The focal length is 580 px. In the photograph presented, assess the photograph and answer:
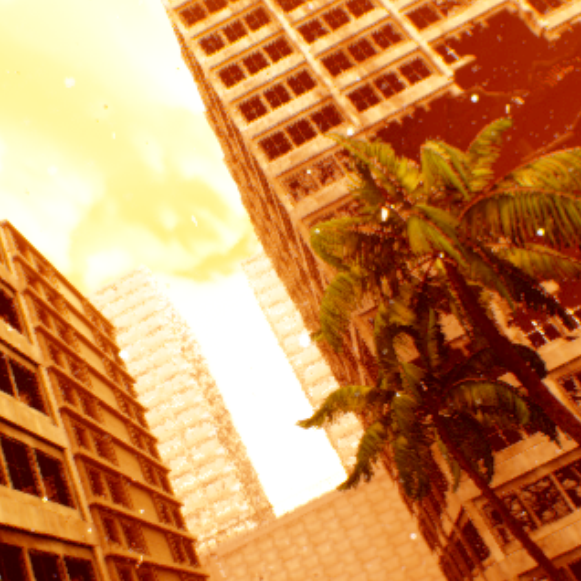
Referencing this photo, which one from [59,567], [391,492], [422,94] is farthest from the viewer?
[391,492]

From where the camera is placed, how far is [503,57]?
1446 inches

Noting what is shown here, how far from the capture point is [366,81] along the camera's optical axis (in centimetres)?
3283

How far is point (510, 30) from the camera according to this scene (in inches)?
1396

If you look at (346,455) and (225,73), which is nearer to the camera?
(225,73)

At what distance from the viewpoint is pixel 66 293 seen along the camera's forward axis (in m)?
45.8

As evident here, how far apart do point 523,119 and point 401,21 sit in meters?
9.04

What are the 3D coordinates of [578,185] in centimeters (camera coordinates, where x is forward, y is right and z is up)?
(1270, 579, 194)

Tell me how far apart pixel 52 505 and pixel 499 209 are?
12.0 m

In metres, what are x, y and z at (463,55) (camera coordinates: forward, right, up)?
(35.24, 9.25, 12.12)

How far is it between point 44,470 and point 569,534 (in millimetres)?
17598

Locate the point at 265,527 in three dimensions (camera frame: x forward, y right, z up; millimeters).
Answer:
(64313, -2920, -27881)

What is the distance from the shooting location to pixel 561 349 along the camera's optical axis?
23217 mm

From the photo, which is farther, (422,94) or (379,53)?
(379,53)

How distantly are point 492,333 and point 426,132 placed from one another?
2890cm

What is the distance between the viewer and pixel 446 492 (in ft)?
78.0

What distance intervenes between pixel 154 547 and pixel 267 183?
74.4 ft

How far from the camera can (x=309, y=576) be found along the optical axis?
60.7 metres

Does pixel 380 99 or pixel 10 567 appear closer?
pixel 10 567

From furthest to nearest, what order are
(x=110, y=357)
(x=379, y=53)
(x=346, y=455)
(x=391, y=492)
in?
1. (x=346, y=455)
2. (x=391, y=492)
3. (x=110, y=357)
4. (x=379, y=53)

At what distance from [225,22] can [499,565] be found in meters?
32.5

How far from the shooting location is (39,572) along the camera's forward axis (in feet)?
45.9

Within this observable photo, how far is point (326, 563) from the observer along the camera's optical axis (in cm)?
6115
